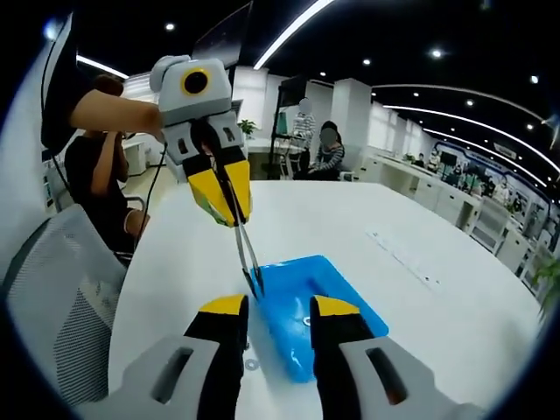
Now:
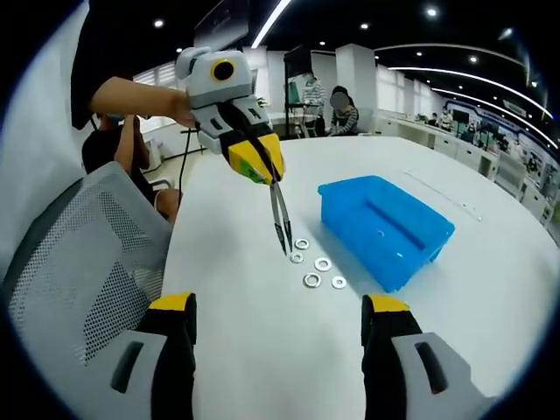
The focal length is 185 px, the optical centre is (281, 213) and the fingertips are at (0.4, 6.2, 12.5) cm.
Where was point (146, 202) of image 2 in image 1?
[103, 244]
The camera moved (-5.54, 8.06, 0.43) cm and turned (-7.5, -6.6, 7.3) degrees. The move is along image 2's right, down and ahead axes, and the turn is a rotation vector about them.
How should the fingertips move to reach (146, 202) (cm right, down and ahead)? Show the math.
In image 1: (103, 244)
Lens distortion: too large to triangulate
Depth by eye ≈ 24.3 cm
Right of the camera ≈ -21.8 cm
Down from the camera ≈ -1.8 cm
From the fingertips = (right, down, depth) - fingertips = (-21.8, -1.8, 24.3) - (0.4, 6.2, 12.5) = (-22.2, -8.0, 11.8) cm
Between the fingers? no
